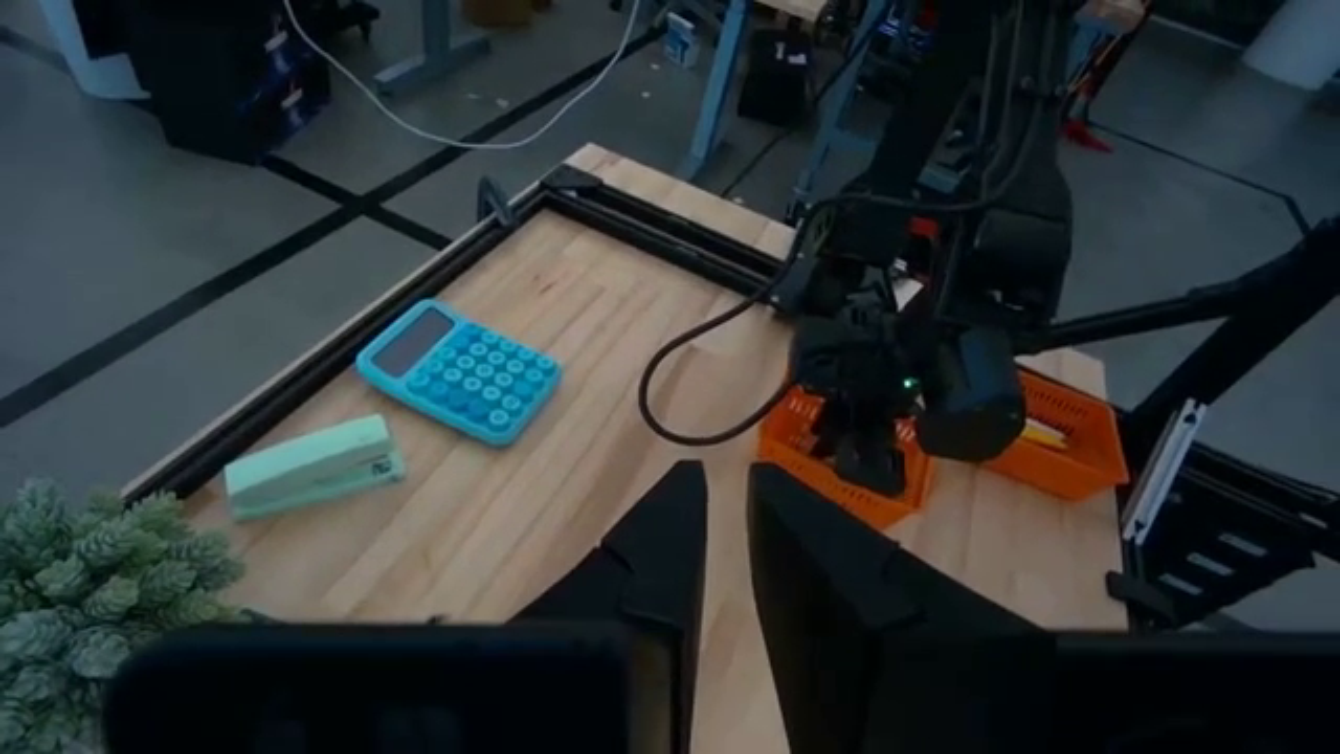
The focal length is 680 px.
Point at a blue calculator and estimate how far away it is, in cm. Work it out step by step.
Location: (476, 380)
Edge pixels: (382, 333), (536, 410)
Size in the image = sqrt((536 - 382)^2 + (410 - 333)^2) = 172 px
Real size: about 15.7 cm
Depth = focal length * real size / size in the image = 680 * 15.7 / 172 = 62.1 cm
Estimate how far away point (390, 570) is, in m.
0.488
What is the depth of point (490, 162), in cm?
247.7
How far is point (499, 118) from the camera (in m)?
2.729
